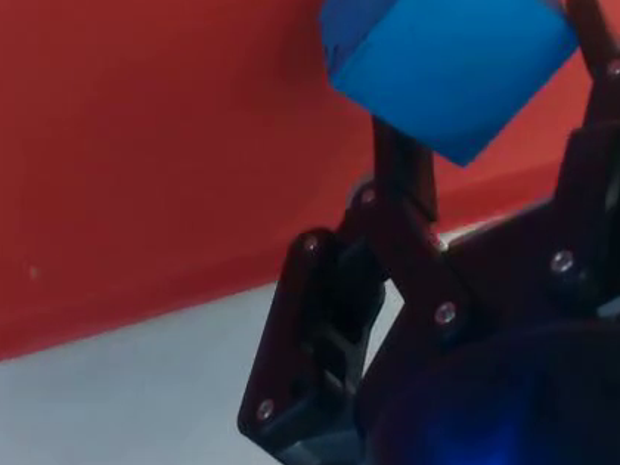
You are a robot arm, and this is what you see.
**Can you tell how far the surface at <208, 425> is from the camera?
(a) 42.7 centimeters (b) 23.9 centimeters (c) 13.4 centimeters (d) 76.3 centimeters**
(a) 42.7 centimeters

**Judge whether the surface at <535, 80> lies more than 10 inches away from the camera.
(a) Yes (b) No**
(b) No

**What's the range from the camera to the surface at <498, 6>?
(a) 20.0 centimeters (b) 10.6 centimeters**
(a) 20.0 centimeters

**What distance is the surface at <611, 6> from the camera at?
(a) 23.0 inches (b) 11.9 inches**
(b) 11.9 inches

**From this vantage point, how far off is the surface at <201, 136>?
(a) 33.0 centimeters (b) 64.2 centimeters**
(a) 33.0 centimeters

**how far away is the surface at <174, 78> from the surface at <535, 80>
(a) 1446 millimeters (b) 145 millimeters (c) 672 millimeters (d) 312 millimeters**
(b) 145 millimeters

